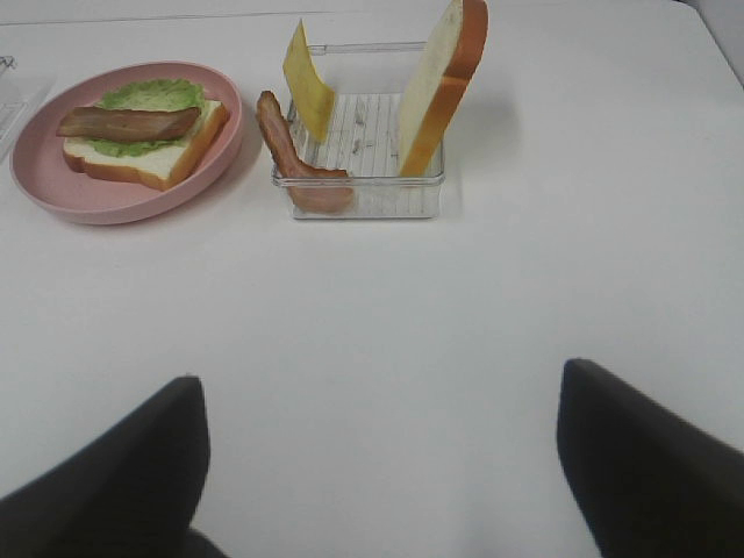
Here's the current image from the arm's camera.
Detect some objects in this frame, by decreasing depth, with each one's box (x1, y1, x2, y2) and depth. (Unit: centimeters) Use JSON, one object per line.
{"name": "clear plastic container", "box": [0, 56, 53, 162], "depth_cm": 62.5}
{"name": "clear plastic container", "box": [272, 43, 445, 219], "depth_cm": 58.2}
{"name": "green lettuce leaf", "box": [88, 79, 205, 157], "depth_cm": 56.3}
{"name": "yellow cheese slice", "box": [282, 21, 335, 143], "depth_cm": 54.0}
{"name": "pink plate", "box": [10, 62, 243, 224], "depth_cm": 52.7}
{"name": "bacon strip", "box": [57, 107, 200, 143], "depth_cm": 52.6}
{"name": "bread slice", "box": [63, 100, 229, 191], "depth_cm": 49.7}
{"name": "bacon strip", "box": [257, 91, 353, 214], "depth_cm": 44.3}
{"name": "bread slice", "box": [398, 0, 488, 176], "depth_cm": 41.0}

